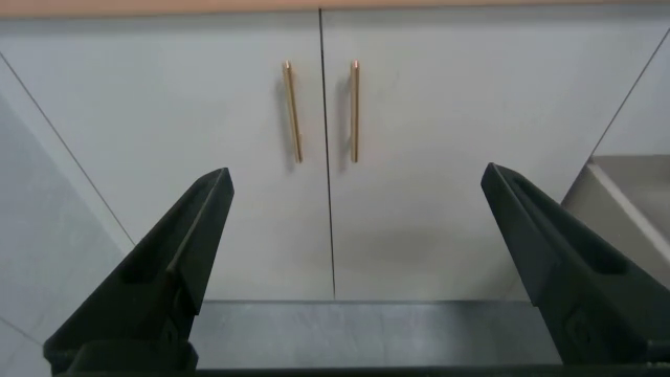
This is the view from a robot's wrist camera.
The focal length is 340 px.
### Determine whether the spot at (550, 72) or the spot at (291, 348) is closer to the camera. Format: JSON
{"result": "spot at (550, 72)"}

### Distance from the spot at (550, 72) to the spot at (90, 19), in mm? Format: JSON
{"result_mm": 492}

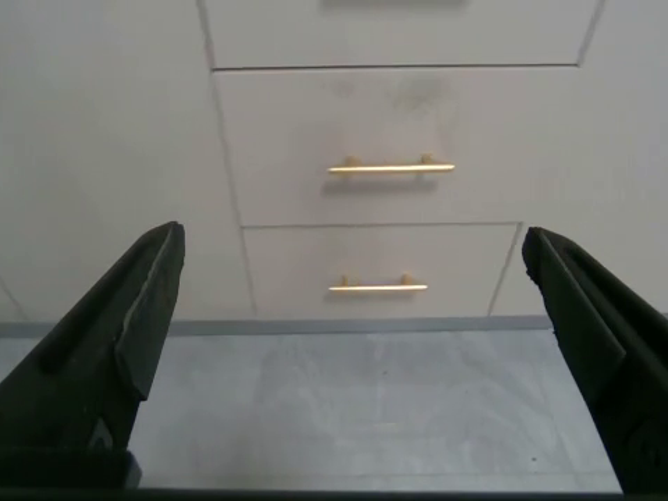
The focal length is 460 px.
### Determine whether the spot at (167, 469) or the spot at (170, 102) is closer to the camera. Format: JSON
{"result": "spot at (170, 102)"}

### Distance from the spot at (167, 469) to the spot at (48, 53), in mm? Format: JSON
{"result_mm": 563}

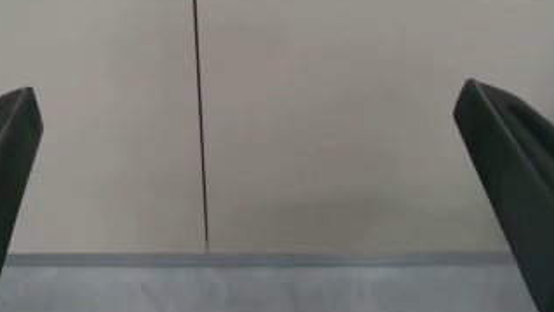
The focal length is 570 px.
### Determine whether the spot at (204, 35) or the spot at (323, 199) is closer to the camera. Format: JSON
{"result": "spot at (204, 35)"}

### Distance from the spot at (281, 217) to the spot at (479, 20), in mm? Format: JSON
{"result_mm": 269}

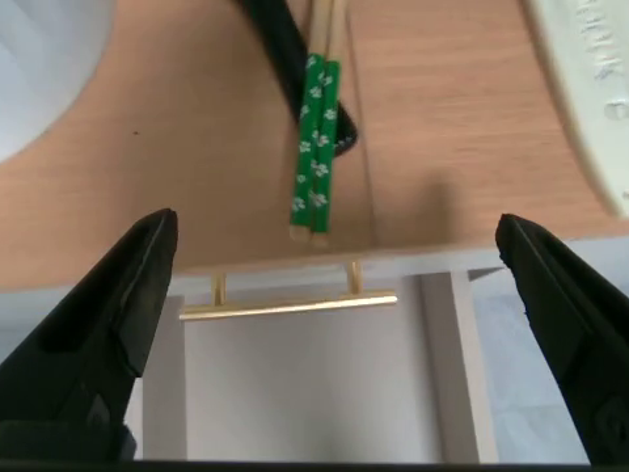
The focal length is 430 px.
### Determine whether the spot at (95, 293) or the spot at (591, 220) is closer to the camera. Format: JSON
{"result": "spot at (95, 293)"}

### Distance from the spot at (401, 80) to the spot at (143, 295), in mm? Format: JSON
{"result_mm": 135}

